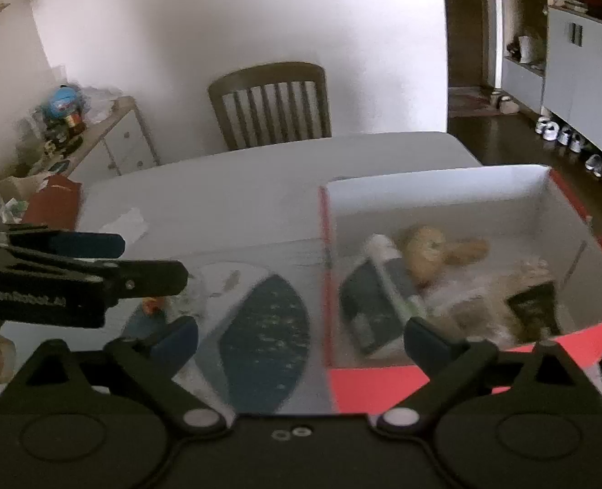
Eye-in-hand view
Tell me whether the cluttered sideboard at (96, 135) is closer to the camera than the white table at (264, 167). Return a boolean.
=> false
Is pixel (504, 163) in excess of 290 centimetres from the lens? Return a boolean.
=> false
Say the depth of pixel (159, 343).
=> 9.6 centimetres
Work out how far pixel (214, 142) is from the camera's viewpoint.
=> 137.7 centimetres
Estimate depth: pixel (152, 95).
=> 120.7 centimetres
What's the distance from my viewpoint to pixel (54, 117)?
=> 102.4 centimetres
